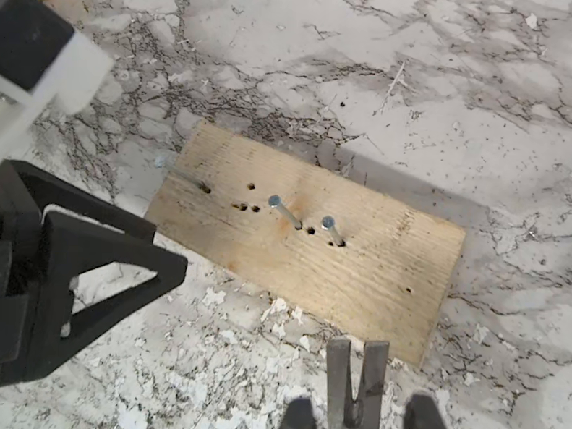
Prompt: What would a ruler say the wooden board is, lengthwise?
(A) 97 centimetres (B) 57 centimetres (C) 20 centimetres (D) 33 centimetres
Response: (C) 20 centimetres

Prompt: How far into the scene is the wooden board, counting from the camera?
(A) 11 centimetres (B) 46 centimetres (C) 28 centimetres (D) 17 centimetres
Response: (C) 28 centimetres

